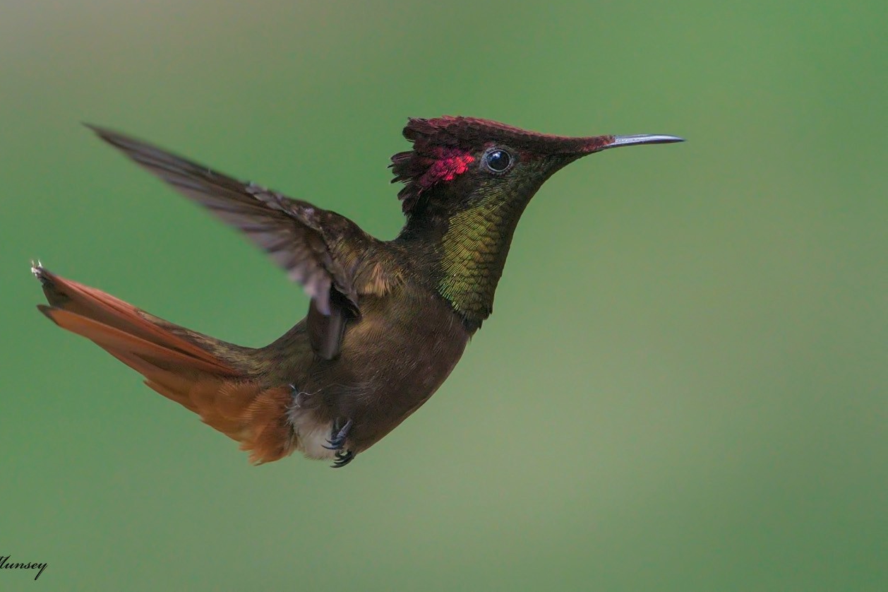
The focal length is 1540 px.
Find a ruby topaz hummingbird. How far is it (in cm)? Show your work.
Position in the image: (349, 289)
Edges: (147, 383), (670, 136)
Size in the image = √((670 - 147)² + (383 - 136)²) = 578 px
Real size ≈ 7.0 cm
Distance from the camera = focal length × real size / size in the image = 1540 × 7.0 / 578 = 18.7 cm
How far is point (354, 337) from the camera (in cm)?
18.9
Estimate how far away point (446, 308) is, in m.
0.19
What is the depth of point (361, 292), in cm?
18.4
